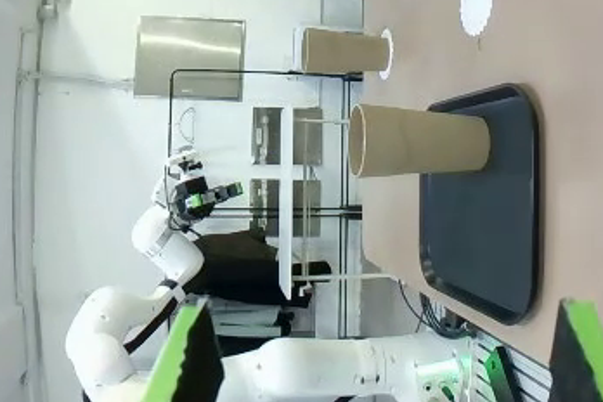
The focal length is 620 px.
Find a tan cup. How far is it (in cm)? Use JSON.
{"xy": [392, 141], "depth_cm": 68.7}
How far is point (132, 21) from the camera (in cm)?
446.8
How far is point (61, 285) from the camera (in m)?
4.276
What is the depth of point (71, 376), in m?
4.264
